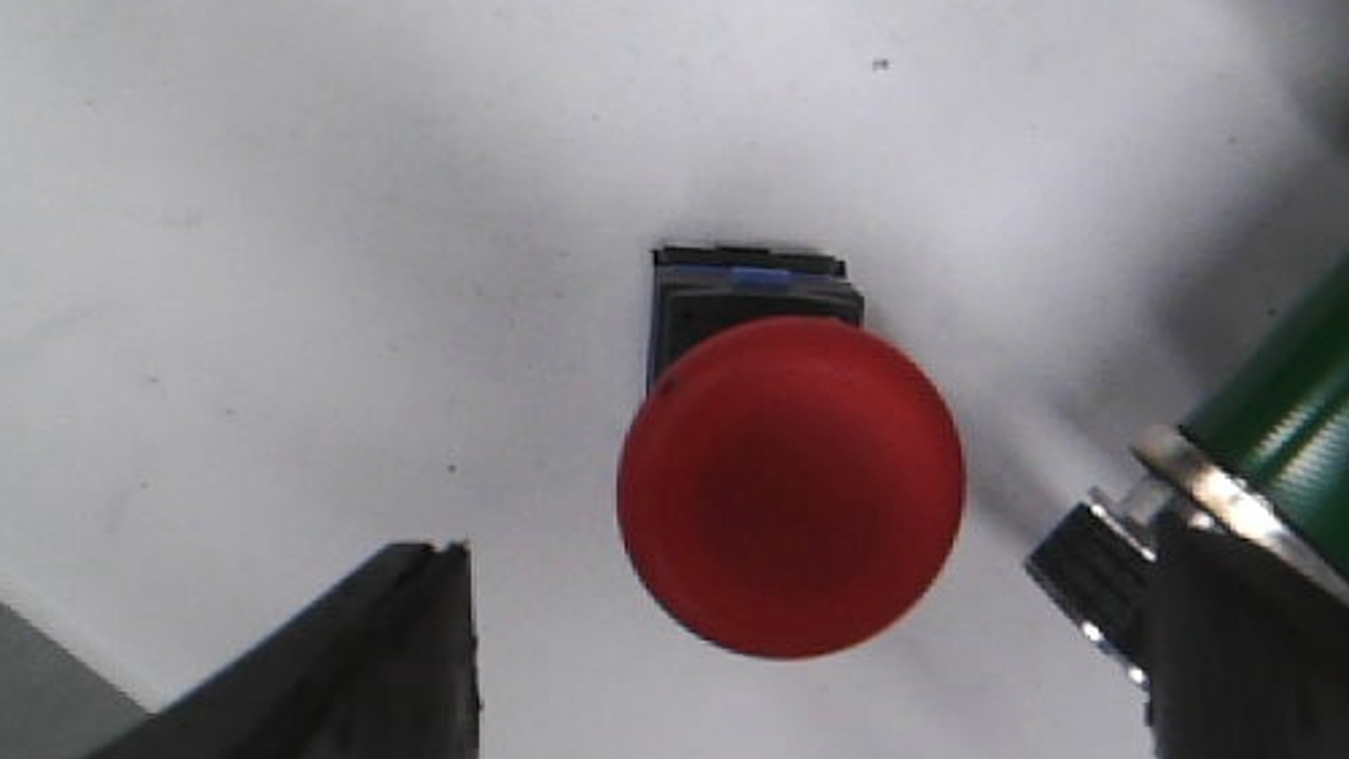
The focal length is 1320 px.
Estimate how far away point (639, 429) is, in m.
0.14
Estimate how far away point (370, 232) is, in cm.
20.6
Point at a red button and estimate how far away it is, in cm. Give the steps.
Pixel: (792, 456)
Opposite edges: (620, 488), (962, 488)
Span in the image = 962 - 620 = 342 px
True span ≈ 3.8 cm
Depth = focal length * true span / span in the image = 1320 * 3.8 / 342 = 14.7 cm
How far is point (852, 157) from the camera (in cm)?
21.4
